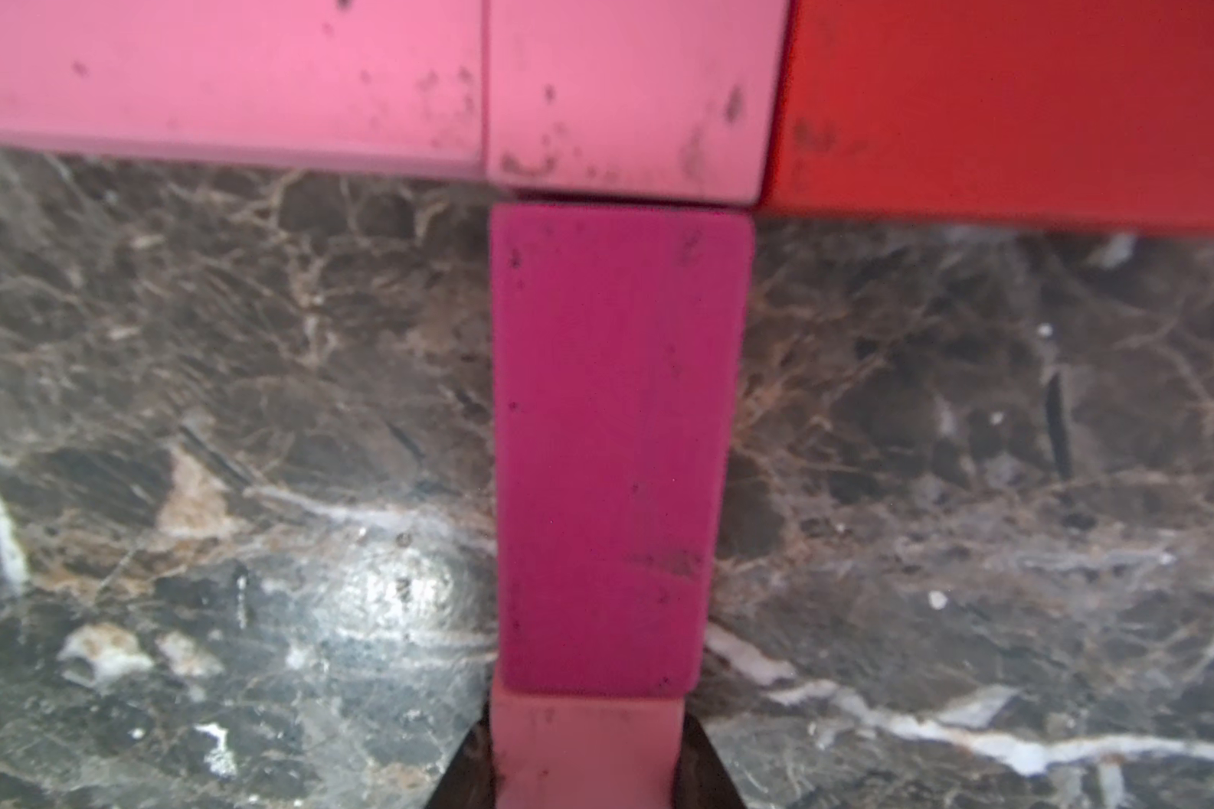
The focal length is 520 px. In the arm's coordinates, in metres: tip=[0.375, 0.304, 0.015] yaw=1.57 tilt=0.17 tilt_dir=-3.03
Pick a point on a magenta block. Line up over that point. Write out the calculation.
Magenta block: at (613, 451)
Where the gripper would land: (581, 739)
Offset right in the picture ≈ 0.004 m
Offset up in the picture ≈ 0.057 m
Picture right, in the arm's axes = (cos(yaw), sin(yaw)) = (cos(1.57), sin(1.57)) = (0.001, 1.000)
Picture up, in the arm's axes = (-sin(yaw), cos(yaw)) = (-1.000, 0.001)
Move = offset right × picture right + offset up × picture up = 0.004 × (0.001, 1.000) + 0.057 × (-1.000, 0.001) = (-0.057, 0.004) m
Target = tip + move = (0.375, 0.304) + (-0.057, 0.004) = (0.318, 0.308) m
Length of the move = √((-0.057)² + 0.004²) = 0.057 m
Lined up to begin with (within 0.02 m)? 0.057 ≥ 0.02, so no
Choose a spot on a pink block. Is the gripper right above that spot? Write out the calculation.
Pink block: at (184, 62)
Where the gripper would land: (581, 739)
Offset right in the picture ≈ -0.040 m
Offset up in the picture ≈ 0.095 m
Picture right, in the arm's axes = (cos(yaw), sin(yaw)) = (cos(1.57), sin(1.57)) = (0.001, 1.000)
Picture up, in the arm's axes = (-sin(yaw), cos(yaw)) = (-1.000, 0.001)
Move = offset right × picture right + offset up × picture up = -0.040 × (0.001, 1.000) + 0.095 × (-1.000, 0.001) = (-0.095, -0.040) m
Target = tip + move = (0.375, 0.304) + (-0.095, -0.040) = (0.280, 0.264) m
Length of the move = √((-0.095)² + (-0.040)²) = 0.103 m
Lined up (within 0.02 m)? 0.103 ≥ 0.02, so no
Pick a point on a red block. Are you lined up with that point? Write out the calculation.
Red block: at (1045, 91)
Where the gripper would land: (581, 739)
Offset right in the picture ≈ 0.045 m
Offset up in the picture ≈ 0.093 m
Picture right, in the arm's axes = (cos(yaw), sin(yaw)) = (cos(1.57), sin(1.57)) = (0.001, 1.000)
Picture up, in the arm's axes = (-sin(yaw), cos(yaw)) = (-1.000, 0.001)
Move = offset right × picture right + offset up × picture up = 0.045 × (0.001, 1.000) + 0.093 × (-1.000, 0.001) = (-0.093, 0.045) m
Target = tip + move = (0.375, 0.304) + (-0.093, 0.045) = (0.282, 0.349) m
Length of the move = √((-0.093)² + 0.045²) = 0.103 m
Lined up (within 0.02 m)? 0.103 ≥ 0.02, so no
